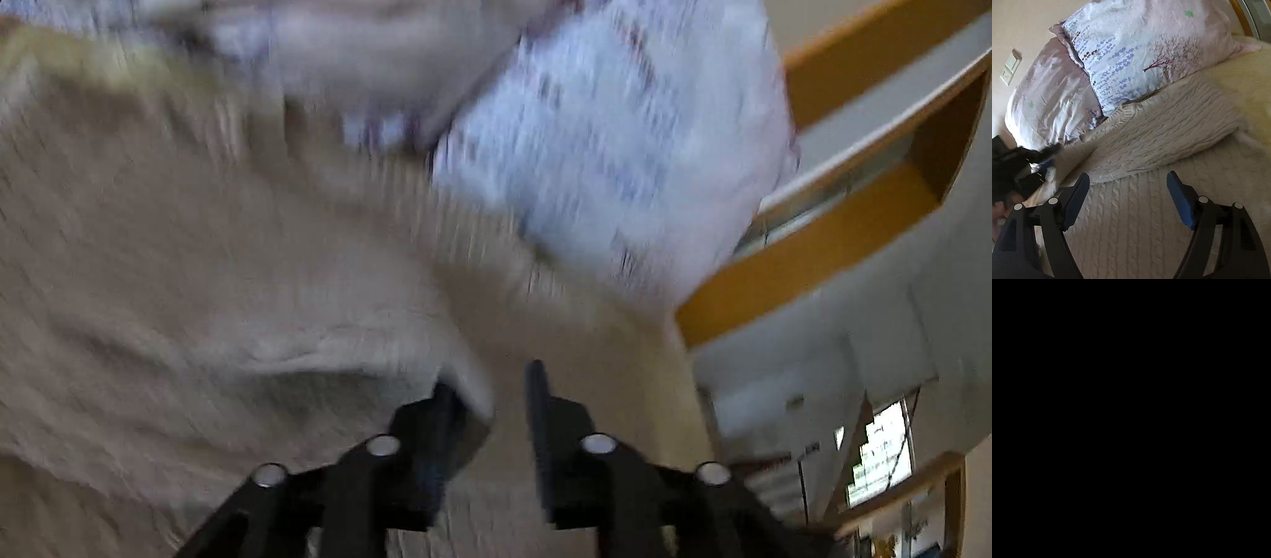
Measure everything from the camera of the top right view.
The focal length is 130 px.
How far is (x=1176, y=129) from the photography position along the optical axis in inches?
6.89

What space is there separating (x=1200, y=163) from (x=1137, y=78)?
0.216 m

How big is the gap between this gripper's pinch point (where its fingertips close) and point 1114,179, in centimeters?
6.8

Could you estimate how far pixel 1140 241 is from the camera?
0.108 metres

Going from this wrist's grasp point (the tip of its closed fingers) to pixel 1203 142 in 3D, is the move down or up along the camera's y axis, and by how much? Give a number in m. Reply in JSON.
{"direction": "up", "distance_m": 0.033}

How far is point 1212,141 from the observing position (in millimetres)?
131

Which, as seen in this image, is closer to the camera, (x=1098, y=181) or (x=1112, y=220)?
(x=1112, y=220)

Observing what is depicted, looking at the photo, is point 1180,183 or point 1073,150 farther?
point 1073,150

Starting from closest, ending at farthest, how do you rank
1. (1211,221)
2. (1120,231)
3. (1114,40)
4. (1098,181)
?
(1211,221)
(1120,231)
(1098,181)
(1114,40)

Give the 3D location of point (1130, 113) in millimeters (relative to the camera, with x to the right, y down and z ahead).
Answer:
(-1, -54, 278)

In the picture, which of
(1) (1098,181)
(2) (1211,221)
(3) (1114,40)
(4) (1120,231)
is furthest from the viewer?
(3) (1114,40)

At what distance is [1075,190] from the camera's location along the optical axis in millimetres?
87

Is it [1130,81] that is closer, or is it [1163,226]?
[1163,226]

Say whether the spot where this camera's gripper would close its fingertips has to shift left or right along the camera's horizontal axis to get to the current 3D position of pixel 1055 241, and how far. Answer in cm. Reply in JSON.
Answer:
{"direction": "left", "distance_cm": 3.3}

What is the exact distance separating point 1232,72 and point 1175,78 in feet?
0.427

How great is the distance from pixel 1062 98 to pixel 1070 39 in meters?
0.195

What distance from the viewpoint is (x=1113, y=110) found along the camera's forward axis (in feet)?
1.046

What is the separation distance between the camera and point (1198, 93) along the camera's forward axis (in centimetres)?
19.2

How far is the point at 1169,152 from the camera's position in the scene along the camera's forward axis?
0.160 m

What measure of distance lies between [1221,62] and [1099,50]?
0.291 metres

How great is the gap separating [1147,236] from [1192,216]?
7.3cm

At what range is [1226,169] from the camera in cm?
10.5

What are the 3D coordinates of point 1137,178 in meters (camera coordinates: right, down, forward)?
(0.008, 0.051, 0.167)

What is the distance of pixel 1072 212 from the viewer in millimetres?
72

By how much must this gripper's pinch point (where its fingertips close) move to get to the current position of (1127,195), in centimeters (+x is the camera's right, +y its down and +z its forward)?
(-0.2, 3.4, 2.8)

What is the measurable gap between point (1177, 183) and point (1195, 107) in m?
0.133

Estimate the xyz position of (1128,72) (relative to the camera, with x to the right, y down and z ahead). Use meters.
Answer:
(-0.006, -0.146, 0.262)
